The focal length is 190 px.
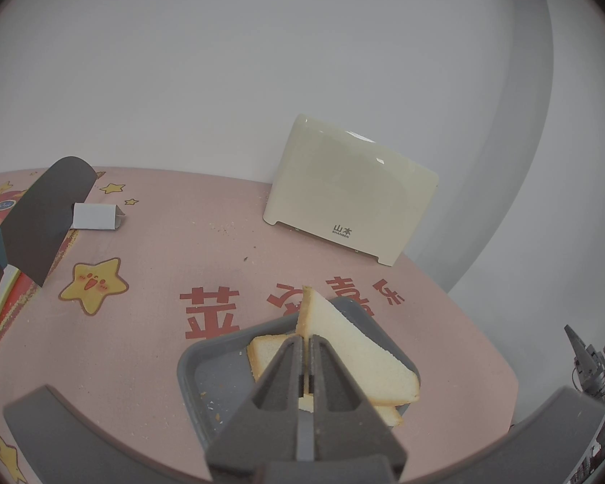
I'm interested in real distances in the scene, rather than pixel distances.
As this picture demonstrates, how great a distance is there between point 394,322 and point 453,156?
91.4 cm

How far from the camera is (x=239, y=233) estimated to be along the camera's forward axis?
0.23 meters

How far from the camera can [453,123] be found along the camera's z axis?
57.1 centimetres

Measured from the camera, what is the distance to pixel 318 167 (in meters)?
0.23

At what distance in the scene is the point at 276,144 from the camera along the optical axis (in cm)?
39.8

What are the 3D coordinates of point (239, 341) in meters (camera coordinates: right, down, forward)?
(-0.041, 0.066, 0.112)

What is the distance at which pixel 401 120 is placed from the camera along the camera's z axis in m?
0.48

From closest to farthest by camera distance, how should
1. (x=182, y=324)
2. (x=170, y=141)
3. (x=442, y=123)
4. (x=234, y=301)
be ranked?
1. (x=182, y=324)
2. (x=234, y=301)
3. (x=170, y=141)
4. (x=442, y=123)

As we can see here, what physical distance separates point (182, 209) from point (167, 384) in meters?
0.22

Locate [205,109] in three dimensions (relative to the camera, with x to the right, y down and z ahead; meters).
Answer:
(-0.188, -0.258, 0.296)

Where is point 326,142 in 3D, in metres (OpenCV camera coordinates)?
(0.029, -0.122, 0.215)

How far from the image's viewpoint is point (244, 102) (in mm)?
318

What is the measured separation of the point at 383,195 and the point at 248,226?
18.8 centimetres

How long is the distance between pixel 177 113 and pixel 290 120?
0.773 feet

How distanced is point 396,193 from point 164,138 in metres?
0.42

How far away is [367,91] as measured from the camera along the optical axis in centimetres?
39.3

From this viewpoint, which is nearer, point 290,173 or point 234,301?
point 234,301

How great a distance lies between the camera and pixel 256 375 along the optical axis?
99 millimetres

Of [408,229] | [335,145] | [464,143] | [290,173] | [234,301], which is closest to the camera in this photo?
[234,301]

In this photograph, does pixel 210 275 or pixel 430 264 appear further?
pixel 430 264

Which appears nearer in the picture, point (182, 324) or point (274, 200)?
point (182, 324)

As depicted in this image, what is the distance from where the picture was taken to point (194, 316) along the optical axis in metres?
0.12

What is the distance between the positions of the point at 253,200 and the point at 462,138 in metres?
0.96
